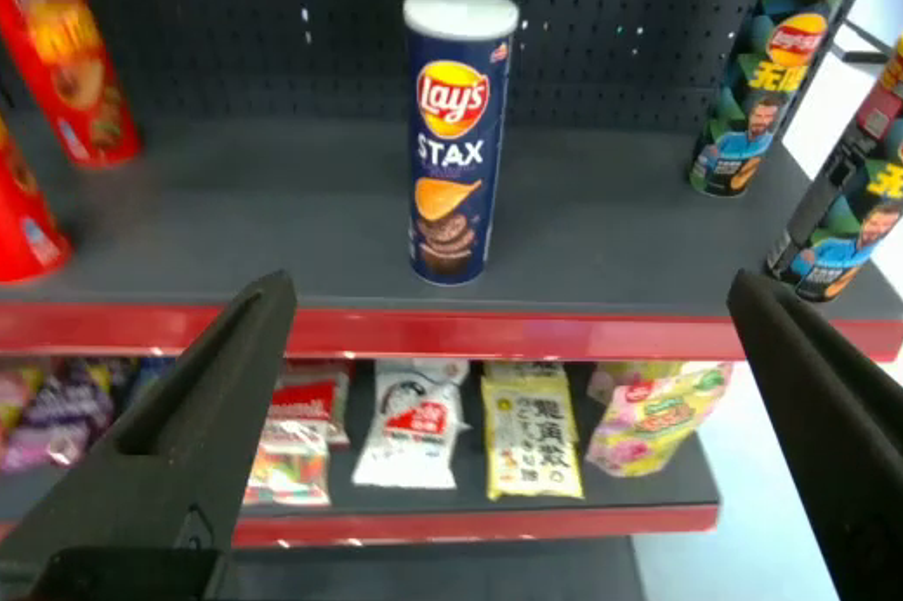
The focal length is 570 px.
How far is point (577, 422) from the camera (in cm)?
89.7
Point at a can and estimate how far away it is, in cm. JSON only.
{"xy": [457, 28], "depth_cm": 30.9}
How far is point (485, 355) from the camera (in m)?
0.469
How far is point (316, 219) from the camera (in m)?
0.521
